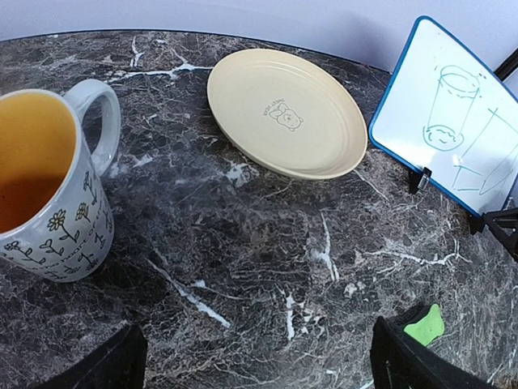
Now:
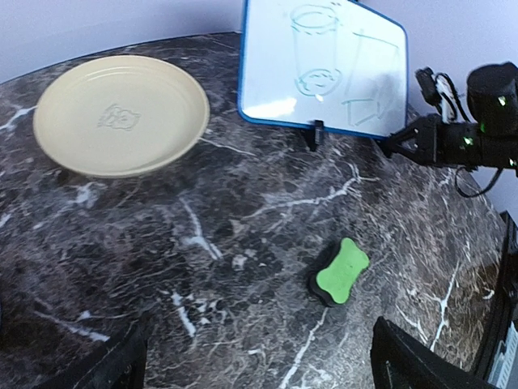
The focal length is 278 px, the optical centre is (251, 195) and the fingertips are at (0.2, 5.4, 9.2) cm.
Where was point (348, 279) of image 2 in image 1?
[424, 341]
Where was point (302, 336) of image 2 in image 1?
[370, 374]
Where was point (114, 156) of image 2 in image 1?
[273, 149]
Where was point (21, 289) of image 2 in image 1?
[141, 233]
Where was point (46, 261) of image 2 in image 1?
[178, 218]
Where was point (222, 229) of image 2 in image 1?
[346, 256]
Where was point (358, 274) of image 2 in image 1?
[432, 339]
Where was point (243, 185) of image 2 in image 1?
[372, 224]
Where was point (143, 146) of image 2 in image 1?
[301, 151]
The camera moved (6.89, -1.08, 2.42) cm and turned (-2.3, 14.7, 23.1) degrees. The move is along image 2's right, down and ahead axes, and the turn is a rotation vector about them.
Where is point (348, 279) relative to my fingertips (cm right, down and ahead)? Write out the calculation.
Match in image 1: (424, 341)
Lens distortion: too large to triangulate
Estimated depth ≈ 25.3 cm
Right of the camera ≈ 9.5 cm
Down from the camera ≈ 8.2 cm
Offset = (right, down, depth) - fingertips = (9.5, 8.2, 25.3) - (0.2, 5.4, 9.2) = (9.3, 2.8, 16.1) cm
Would closing now pinch that exact spot? no
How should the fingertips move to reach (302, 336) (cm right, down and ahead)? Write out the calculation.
Match in image 1: (370, 374)
Lens distortion: too large to triangulate
Estimated depth ≈ 22.9 cm
Right of the camera ≈ 4.6 cm
Down from the camera ≈ 12.9 cm
Offset = (right, down, depth) - fingertips = (4.6, 12.9, 22.9) - (0.2, 5.4, 9.2) = (4.4, 7.5, 13.7) cm
Would closing now pinch that exact spot? no
